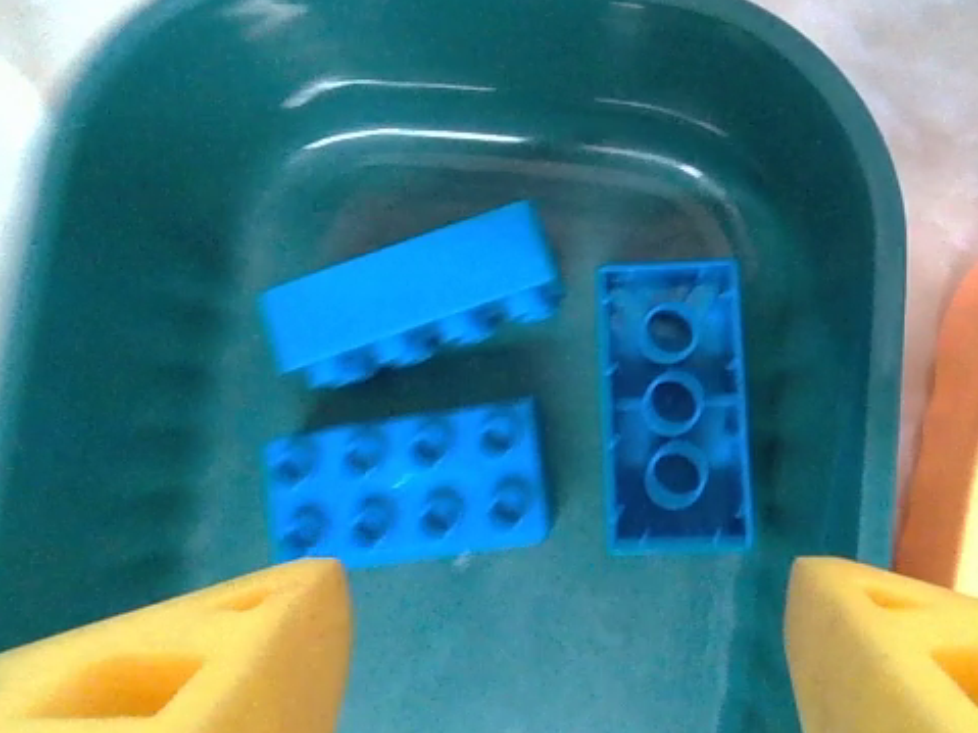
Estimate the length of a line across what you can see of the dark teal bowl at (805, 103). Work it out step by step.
Actual span ≈ 16.4 cm
Edges: (5, 347), (900, 392)
Span in the image = √((900 − 5)² + (392 − 347)²) = 896 px
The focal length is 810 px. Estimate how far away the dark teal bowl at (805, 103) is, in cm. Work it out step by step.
Depth = focal length × actual span ÷ span in the image = 810 × 16.4 ÷ 896 = 14.8 cm
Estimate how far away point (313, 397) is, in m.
0.207
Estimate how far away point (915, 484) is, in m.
0.187
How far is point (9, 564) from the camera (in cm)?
15.1
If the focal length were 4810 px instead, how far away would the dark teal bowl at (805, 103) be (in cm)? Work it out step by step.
Depth = focal length × actual span ÷ span in the image = 4810 × 16.4 ÷ 896 = 88.0 cm
